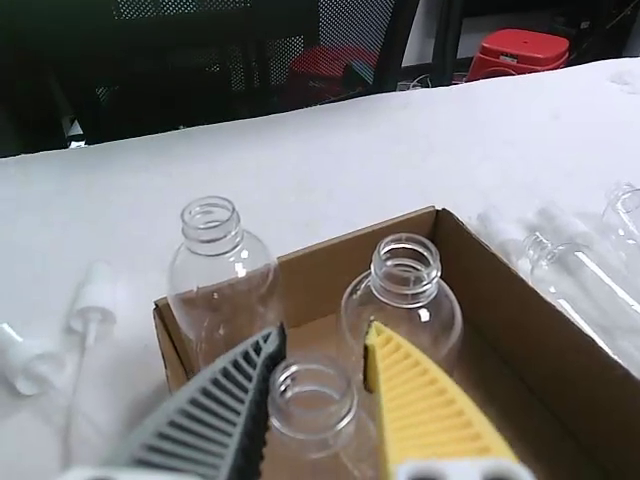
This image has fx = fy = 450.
The segment joining the brown cardboard box at (520, 311) and the spot at pixel (58, 172) has a length of 41.9 centimeters.
Checking the spot at pixel (538, 79) against the brown cardboard box at (520, 311), the farther from the camera turns out to be the spot at pixel (538, 79).
The distance between the lens and the spot at pixel (442, 183) is 35.7 centimeters.
The vector from the spot at pixel (252, 168) to the spot at pixel (442, 183) has a length of 16.6 centimeters.
